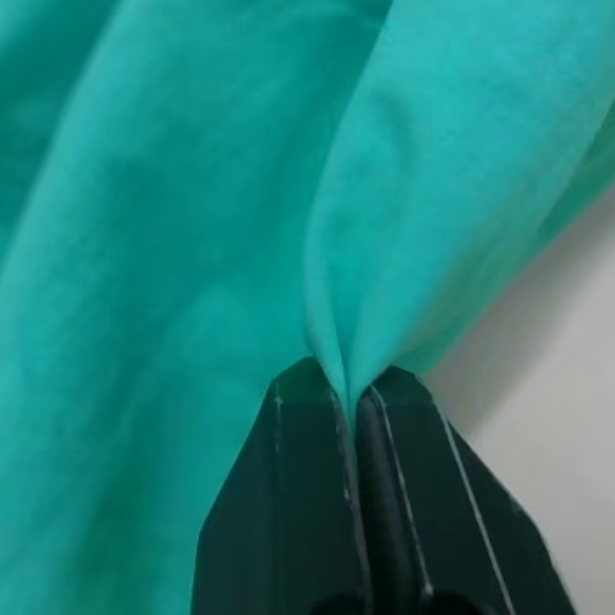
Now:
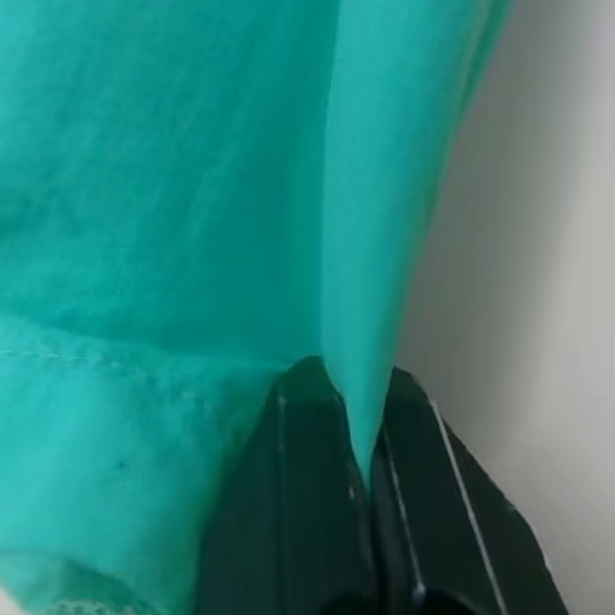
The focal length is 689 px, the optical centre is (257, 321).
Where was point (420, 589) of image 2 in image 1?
on the gripper
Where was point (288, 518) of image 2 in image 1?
on the gripper
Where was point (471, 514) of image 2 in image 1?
on the gripper
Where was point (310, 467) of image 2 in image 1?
on the gripper
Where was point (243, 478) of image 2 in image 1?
on the gripper
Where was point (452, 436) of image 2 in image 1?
on the gripper
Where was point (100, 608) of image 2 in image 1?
out of view
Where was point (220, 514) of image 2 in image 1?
on the gripper
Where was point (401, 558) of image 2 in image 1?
on the gripper
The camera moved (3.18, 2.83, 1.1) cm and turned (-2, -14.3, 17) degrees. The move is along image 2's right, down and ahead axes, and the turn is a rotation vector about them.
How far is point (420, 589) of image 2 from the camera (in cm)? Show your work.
Same point in image 1: it moves with the camera, so can't triangulate
Estimated depth ~ 5.7 cm
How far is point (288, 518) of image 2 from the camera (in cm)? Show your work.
Same point in image 1: it moves with the camera, so can't triangulate
Estimated depth ~ 6.2 cm
